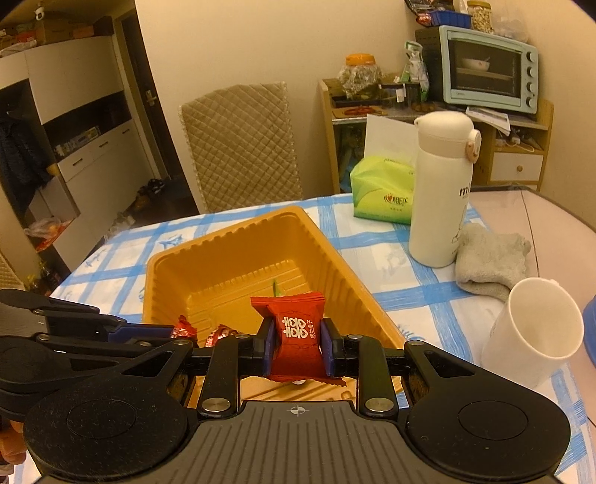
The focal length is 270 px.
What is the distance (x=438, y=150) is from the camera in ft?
0.796

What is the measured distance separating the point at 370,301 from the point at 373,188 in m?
0.223

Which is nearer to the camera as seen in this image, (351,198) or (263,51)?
(351,198)

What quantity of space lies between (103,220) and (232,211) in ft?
7.535

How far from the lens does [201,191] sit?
1125 mm

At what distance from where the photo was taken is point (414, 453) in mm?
41

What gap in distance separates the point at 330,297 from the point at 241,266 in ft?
0.464

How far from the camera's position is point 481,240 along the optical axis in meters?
0.311

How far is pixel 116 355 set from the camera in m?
0.113

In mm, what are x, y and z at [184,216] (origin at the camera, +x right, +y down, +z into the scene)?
(-1010, -367, 2319)

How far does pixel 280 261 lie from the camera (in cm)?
39.1

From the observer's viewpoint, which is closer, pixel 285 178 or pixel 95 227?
pixel 285 178

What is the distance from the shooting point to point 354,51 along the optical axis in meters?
0.931

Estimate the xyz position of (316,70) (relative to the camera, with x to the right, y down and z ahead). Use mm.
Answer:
(79, -806, 1002)

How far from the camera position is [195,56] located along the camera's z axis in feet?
3.117

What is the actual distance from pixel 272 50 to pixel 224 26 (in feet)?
0.837

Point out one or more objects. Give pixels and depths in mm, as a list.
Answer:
- bigger red packet [298, 335]: 125 mm

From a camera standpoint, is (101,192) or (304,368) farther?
(101,192)
